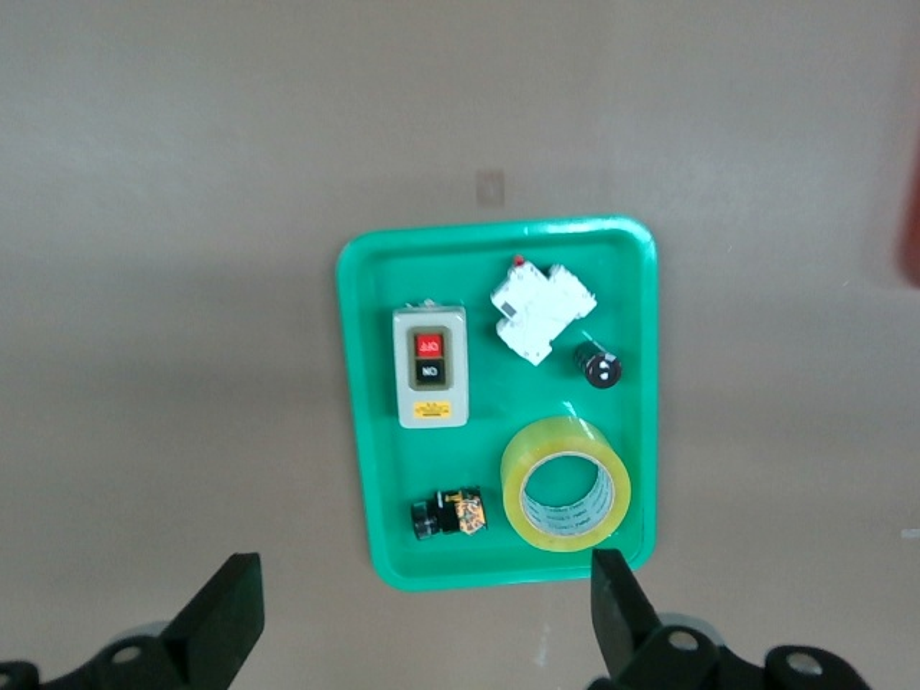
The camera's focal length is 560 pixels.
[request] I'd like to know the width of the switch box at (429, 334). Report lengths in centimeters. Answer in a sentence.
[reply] The estimated width of the switch box at (429, 334) is 5.7cm.
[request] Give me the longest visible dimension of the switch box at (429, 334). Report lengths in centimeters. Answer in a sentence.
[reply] The actual length of the switch box at (429, 334) is close to 10.0cm.
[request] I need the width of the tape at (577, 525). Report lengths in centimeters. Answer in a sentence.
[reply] Measured across, the tape at (577, 525) comes to 10.8cm.
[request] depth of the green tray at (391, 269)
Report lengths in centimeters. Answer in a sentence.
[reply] The camera's distance to the green tray at (391, 269) comes out to 47.7cm.
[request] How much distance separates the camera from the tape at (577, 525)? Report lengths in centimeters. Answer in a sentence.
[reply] Relative to the camera, the tape at (577, 525) sits at a depth of 50.1cm.
